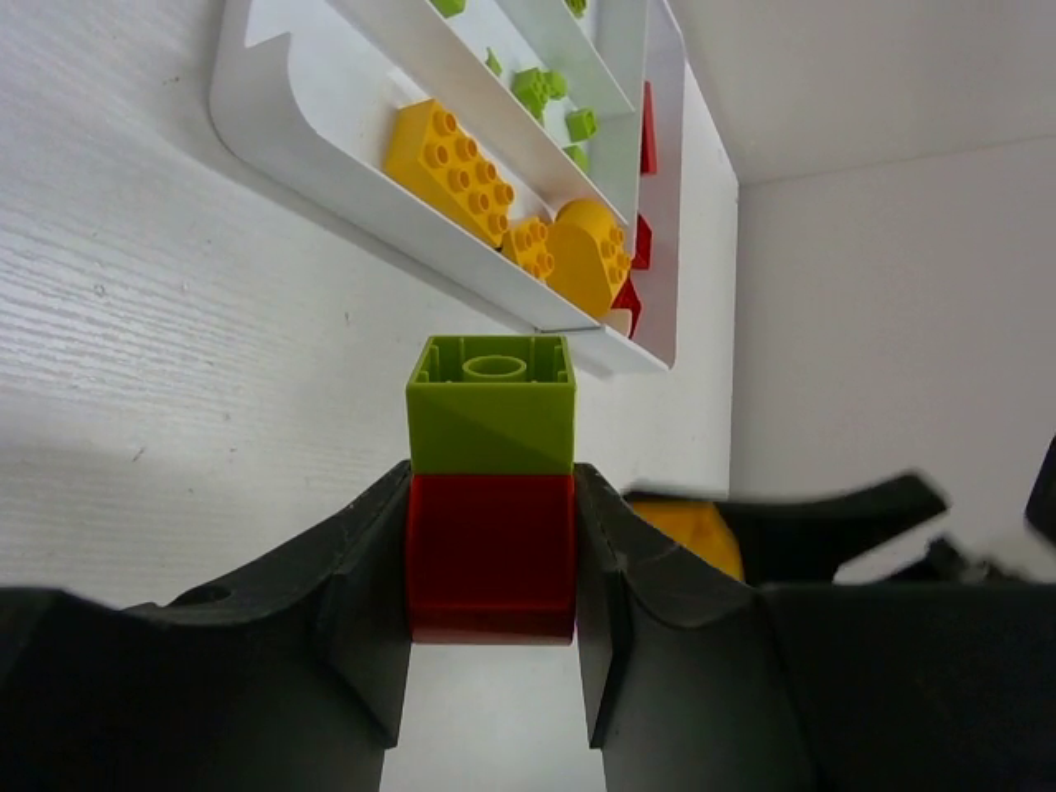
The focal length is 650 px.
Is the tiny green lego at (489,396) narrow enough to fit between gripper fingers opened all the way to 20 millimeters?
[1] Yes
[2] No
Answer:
2
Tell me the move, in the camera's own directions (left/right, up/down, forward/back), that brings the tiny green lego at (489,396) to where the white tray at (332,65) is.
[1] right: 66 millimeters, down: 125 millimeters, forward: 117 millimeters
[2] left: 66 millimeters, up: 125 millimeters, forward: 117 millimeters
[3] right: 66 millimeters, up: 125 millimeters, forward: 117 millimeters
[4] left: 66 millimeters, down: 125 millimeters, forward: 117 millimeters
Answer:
2
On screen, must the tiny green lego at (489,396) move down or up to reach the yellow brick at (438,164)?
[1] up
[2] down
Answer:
1
